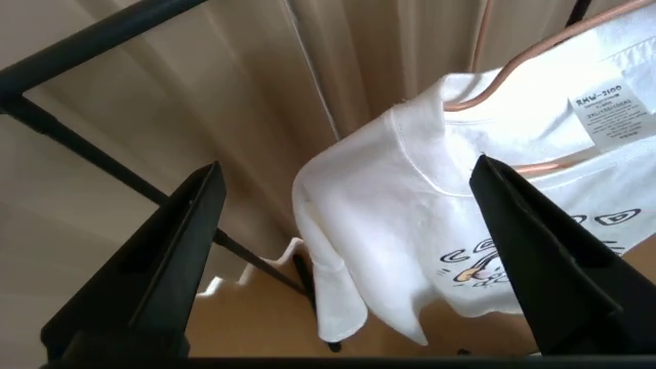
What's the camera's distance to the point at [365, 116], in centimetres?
around 86.0 cm
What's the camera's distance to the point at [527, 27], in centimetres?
around 74.6 cm
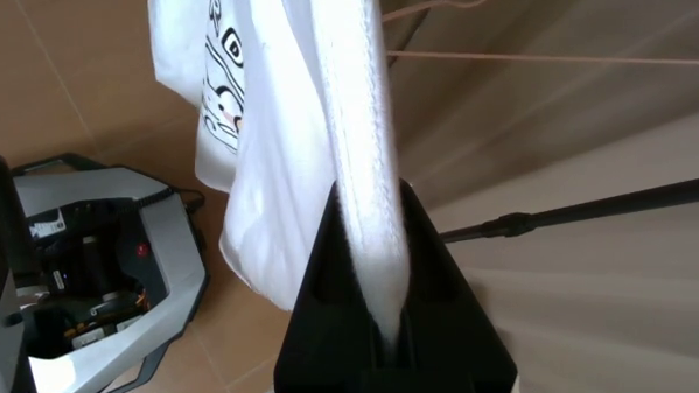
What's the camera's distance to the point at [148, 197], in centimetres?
around 91.0 cm
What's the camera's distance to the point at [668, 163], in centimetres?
around 50.7 cm
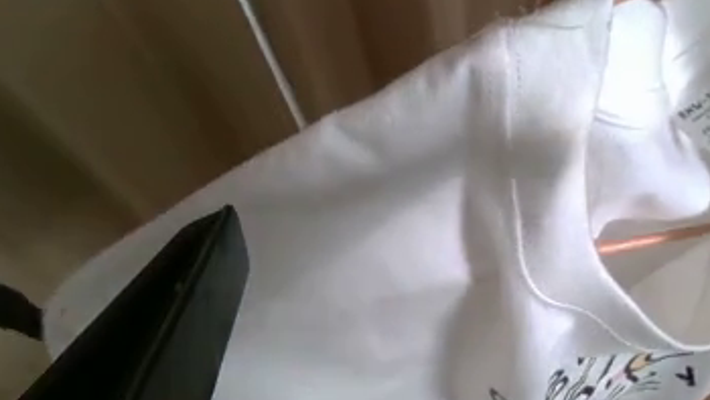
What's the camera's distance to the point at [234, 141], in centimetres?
around 87.8 cm
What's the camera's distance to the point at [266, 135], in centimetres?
around 89.0 cm
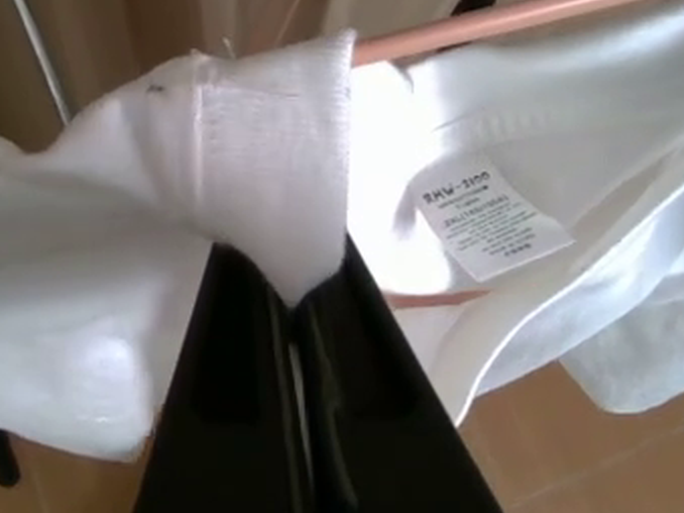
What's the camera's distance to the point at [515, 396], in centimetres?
around 140.4 cm
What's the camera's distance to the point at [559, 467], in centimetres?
around 136.7 cm
